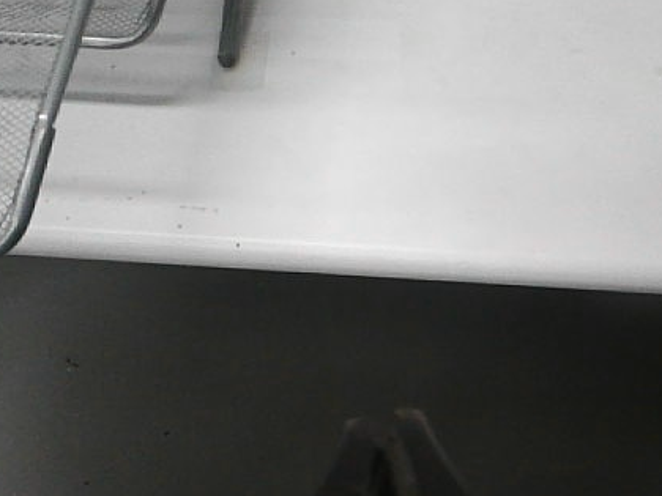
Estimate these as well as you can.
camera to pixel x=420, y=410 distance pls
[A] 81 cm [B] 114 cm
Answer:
B
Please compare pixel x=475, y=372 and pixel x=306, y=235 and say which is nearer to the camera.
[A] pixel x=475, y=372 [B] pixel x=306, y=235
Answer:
B
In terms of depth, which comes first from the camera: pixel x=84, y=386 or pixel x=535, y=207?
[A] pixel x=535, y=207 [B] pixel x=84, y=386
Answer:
A
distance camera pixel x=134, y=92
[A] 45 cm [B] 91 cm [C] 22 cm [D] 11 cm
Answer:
A
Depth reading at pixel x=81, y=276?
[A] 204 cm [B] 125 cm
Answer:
B
